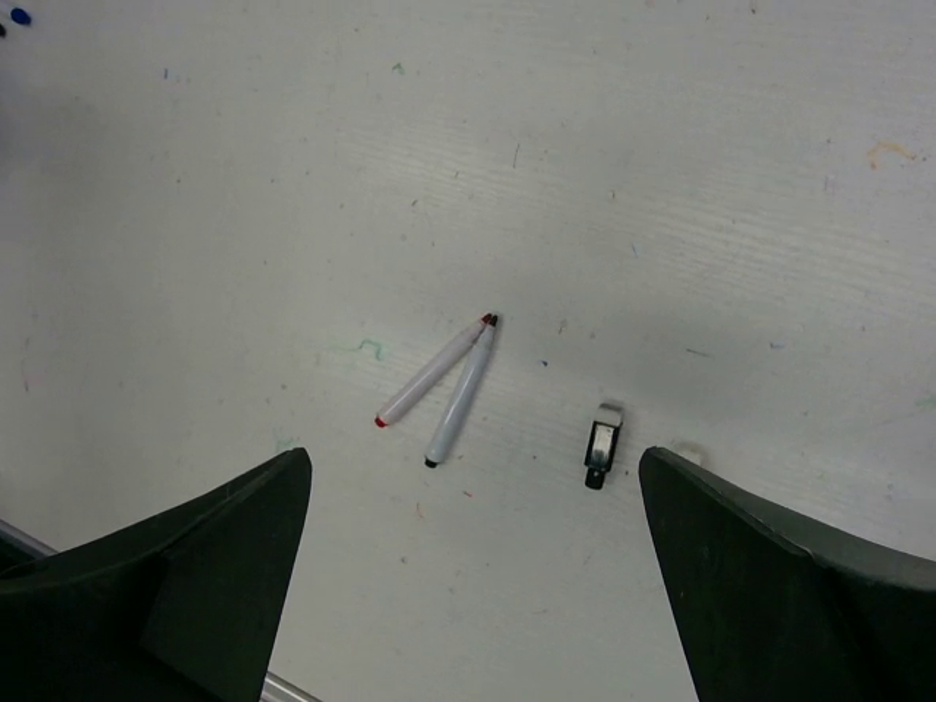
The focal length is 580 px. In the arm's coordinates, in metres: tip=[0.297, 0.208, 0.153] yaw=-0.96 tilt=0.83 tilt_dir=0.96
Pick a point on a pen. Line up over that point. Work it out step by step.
Pen: at (457, 413)
Going straight down, the gripper lands at: (577, 366)
Offset right in the image ≈ -0.062 m
Offset up in the image ≈ -0.027 m
Image right, in the arm's axes = (cos(yaw), sin(yaw)) = (cos(-0.96), sin(-0.96)) = (0.574, -0.819)
Image up, in the arm's axes = (-sin(yaw), cos(yaw)) = (0.819, 0.574)
Move = offset right × image right + offset up × image up = -0.062 × (0.574, -0.819) + (-0.027) × (0.819, 0.574) = (-0.058, 0.035) m
Target = tip + move = (0.297, 0.208) + (-0.058, 0.035) = (0.239, 0.243) m
Distance to move = √((-0.058)² + 0.035²) = 0.068 m
Lined up before the move (within 0.02 m)? 0.068 ≥ 0.02, so no
